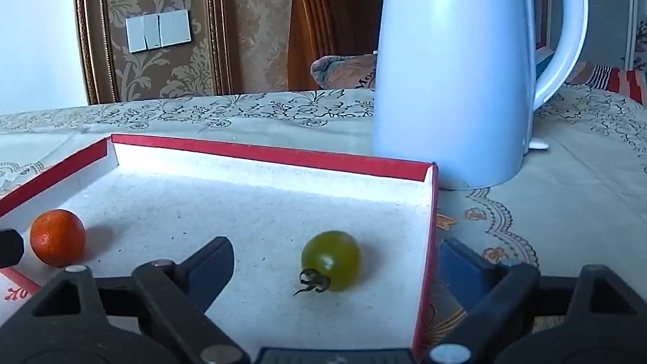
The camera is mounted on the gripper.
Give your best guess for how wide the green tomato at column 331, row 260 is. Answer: Just about 3.2 centimetres.
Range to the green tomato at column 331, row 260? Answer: Approximately 19.5 centimetres.
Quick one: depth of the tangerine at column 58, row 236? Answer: I'd say 20.6 centimetres.
